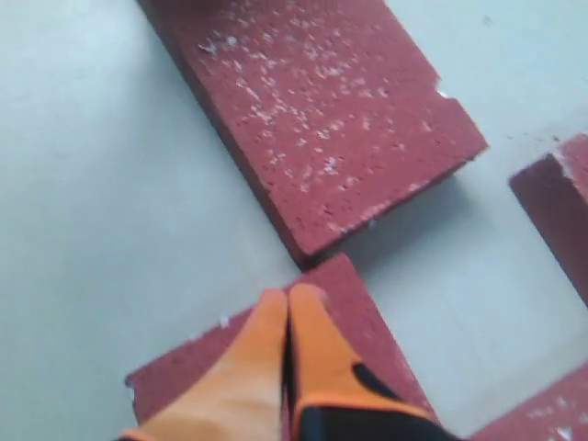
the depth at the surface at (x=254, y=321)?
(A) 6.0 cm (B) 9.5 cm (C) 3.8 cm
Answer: (B) 9.5 cm
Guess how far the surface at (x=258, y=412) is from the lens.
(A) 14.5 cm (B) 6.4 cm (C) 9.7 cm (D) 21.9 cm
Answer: (B) 6.4 cm
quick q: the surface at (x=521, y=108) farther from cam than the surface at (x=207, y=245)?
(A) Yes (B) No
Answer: (A) Yes
